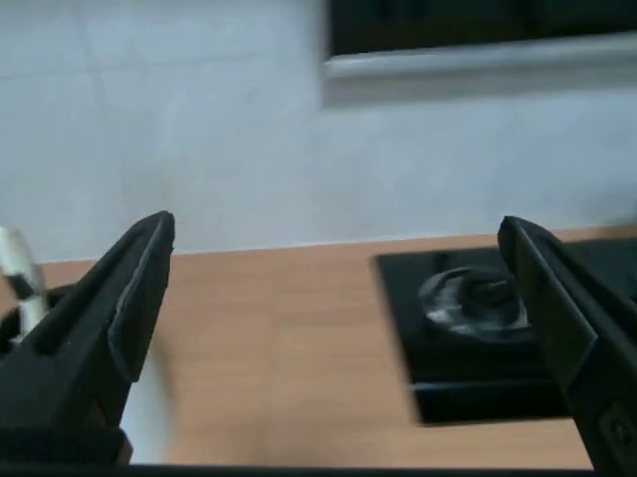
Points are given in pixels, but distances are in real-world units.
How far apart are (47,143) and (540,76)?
3.137 feet

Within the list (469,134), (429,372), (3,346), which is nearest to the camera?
(3,346)

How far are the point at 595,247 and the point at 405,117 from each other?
458mm

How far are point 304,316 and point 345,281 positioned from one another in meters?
0.13

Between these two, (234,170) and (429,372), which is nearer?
(429,372)

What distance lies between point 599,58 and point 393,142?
1.208 ft

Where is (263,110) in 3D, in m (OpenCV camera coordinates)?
(-0.105, -0.243, 0.823)

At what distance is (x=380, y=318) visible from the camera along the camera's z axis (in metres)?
0.71

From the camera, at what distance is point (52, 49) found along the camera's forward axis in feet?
2.51

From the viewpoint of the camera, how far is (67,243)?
0.95 metres

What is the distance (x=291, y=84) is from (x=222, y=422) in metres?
0.58

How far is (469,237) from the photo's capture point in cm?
94.8

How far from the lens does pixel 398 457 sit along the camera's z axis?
1.580ft

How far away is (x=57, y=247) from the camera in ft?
3.12

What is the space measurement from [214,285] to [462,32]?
61.5cm

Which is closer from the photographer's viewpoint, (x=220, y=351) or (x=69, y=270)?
(x=220, y=351)

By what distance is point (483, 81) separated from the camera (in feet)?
2.67

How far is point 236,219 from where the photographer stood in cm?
92.8

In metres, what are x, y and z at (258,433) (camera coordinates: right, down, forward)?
(-0.073, 0.234, 0.518)

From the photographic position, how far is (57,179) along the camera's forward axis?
0.88m

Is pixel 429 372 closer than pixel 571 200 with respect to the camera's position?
Yes

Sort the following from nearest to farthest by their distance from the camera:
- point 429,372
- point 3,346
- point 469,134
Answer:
1. point 3,346
2. point 429,372
3. point 469,134

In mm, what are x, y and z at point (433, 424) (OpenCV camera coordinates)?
(136, 221, 519)
